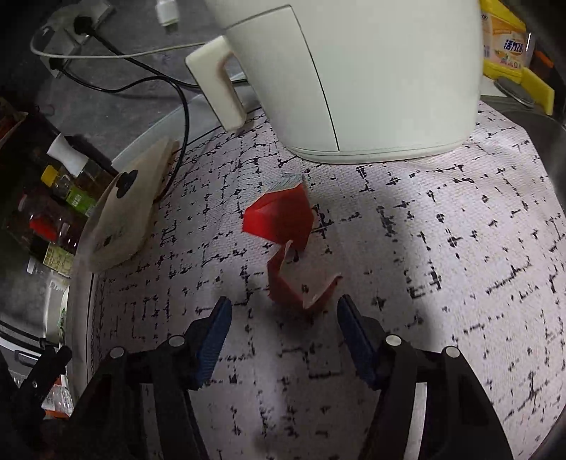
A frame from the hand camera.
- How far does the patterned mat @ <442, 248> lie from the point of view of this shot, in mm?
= 117
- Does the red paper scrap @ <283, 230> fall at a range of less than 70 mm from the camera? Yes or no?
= No.
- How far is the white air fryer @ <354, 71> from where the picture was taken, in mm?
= 88
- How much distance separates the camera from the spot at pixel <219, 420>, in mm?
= 118
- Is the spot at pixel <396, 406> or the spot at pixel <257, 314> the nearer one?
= spot at pixel <396, 406>
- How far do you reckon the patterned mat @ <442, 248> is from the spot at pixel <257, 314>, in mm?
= 137
